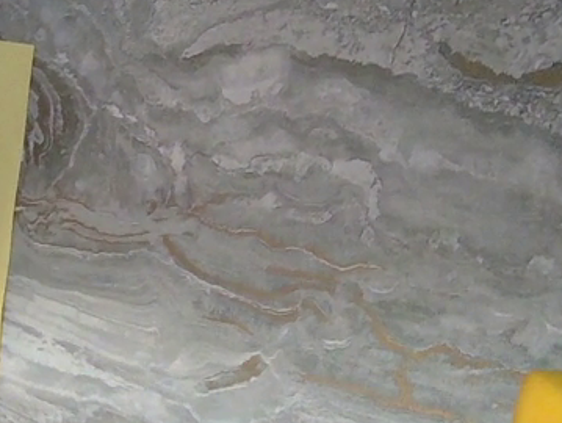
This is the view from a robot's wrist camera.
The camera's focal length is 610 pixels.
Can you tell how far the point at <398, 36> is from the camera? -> 0.164 metres
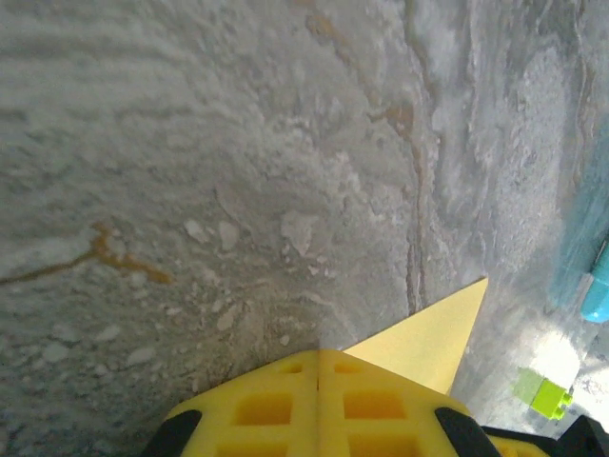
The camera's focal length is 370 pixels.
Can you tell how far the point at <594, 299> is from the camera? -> 0.310 metres
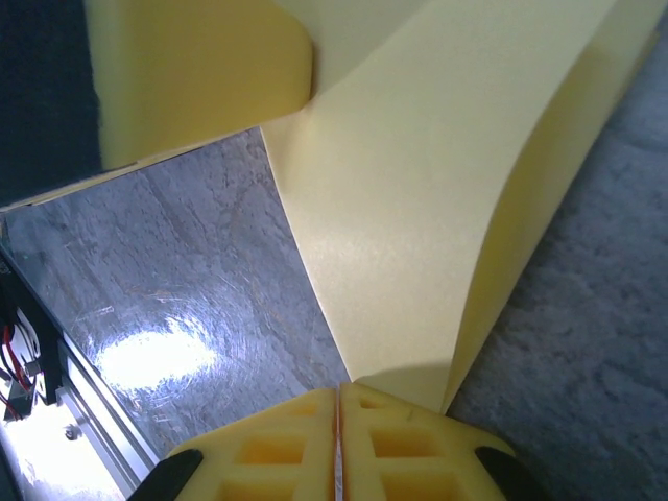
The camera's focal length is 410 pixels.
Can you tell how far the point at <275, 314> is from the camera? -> 0.106 metres
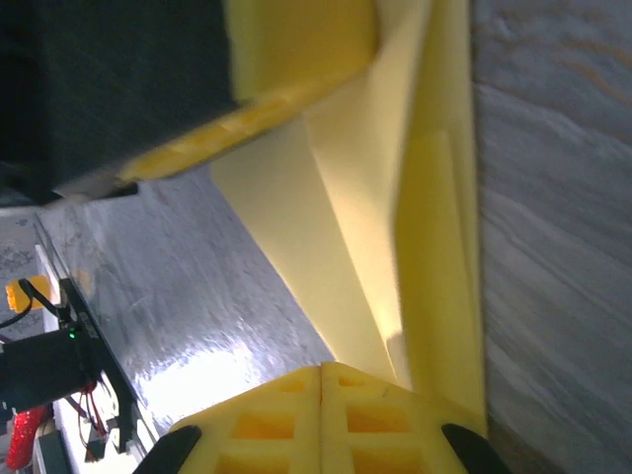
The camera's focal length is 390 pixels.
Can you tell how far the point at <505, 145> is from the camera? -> 0.071 metres
